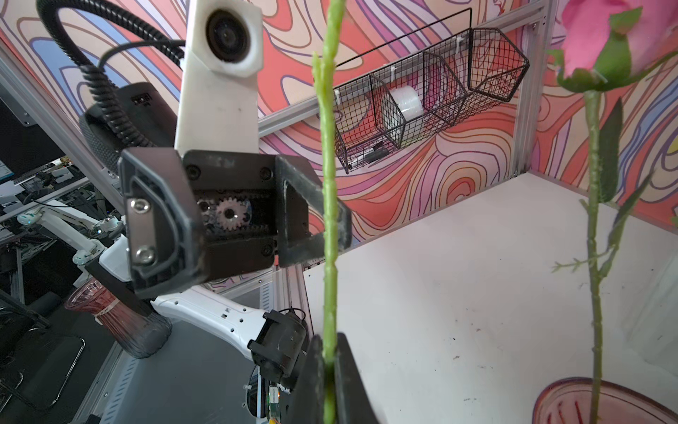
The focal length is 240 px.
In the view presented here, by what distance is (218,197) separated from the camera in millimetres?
138

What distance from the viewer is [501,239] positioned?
0.547 metres

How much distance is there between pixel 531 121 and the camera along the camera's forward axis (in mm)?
653

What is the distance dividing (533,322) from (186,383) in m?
0.696

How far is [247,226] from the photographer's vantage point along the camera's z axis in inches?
5.84

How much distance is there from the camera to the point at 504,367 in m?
0.371

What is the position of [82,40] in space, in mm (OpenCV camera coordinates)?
(-419, -279, 410)

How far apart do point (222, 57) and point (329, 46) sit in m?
0.079

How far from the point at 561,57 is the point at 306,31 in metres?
0.444

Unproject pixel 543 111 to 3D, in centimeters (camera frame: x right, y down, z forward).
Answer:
(58.0, -24.8, 62.6)

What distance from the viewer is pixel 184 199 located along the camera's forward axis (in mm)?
83

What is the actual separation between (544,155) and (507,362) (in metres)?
0.572

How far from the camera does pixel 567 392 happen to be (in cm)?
18.0

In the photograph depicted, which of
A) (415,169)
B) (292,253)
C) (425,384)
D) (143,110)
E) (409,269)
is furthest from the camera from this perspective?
(415,169)

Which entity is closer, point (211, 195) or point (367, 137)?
point (211, 195)

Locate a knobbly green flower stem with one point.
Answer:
[327,110]

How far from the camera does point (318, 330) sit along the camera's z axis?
52.0 cm
